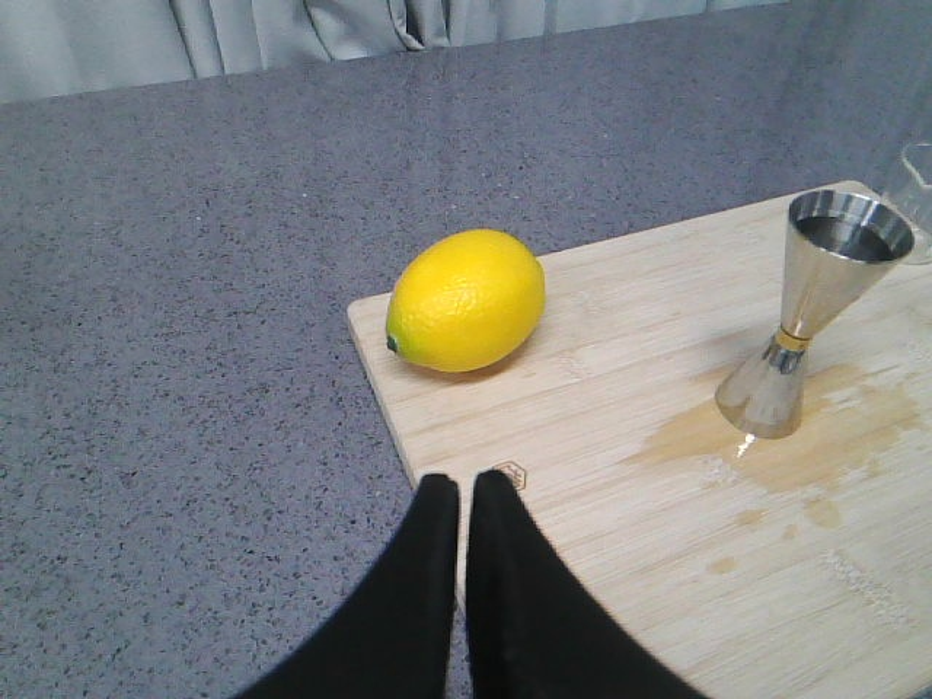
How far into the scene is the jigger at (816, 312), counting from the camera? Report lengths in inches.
11.8
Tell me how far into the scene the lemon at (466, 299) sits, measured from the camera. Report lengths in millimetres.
332
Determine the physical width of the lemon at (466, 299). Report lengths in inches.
3.0
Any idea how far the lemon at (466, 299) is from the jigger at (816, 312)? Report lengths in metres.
0.148
